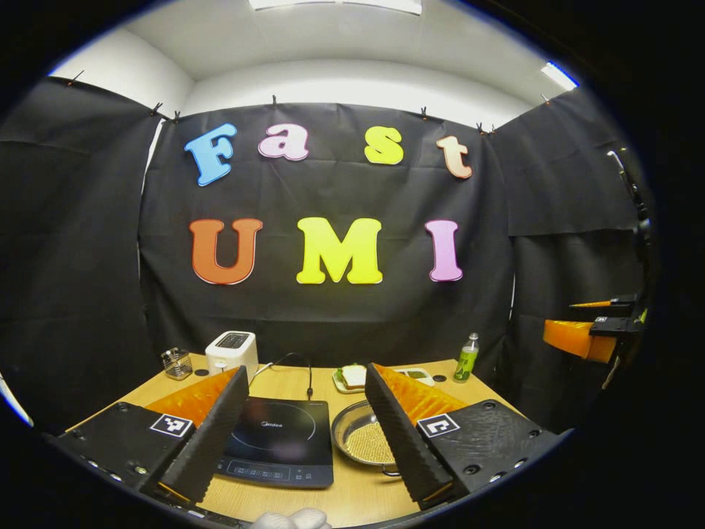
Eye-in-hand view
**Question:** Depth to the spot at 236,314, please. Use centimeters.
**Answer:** roughly 77.7 cm

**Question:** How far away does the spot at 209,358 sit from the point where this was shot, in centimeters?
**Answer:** roughly 49.3 cm

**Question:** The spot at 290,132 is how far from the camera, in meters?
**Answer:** roughly 0.835 m

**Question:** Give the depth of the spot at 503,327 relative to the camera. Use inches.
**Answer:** roughly 36.6 in

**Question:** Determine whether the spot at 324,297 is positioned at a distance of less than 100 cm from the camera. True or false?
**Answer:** true

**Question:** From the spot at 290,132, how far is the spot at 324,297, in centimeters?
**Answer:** roughly 79.5 cm

